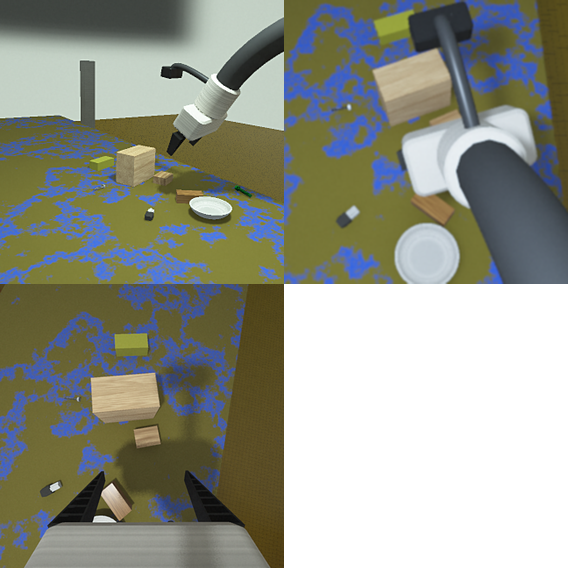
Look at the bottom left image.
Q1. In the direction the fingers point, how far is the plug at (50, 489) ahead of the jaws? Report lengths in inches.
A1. roughly 1.9 inches

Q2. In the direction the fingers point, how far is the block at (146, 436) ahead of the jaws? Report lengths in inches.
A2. roughly 3.9 inches

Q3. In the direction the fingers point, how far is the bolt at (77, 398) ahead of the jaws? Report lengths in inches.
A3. roughly 5.7 inches

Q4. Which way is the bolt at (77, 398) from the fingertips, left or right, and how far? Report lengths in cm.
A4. 13.6 centimetres to the left

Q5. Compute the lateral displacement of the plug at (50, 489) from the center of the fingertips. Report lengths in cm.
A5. 16.7 centimetres to the left

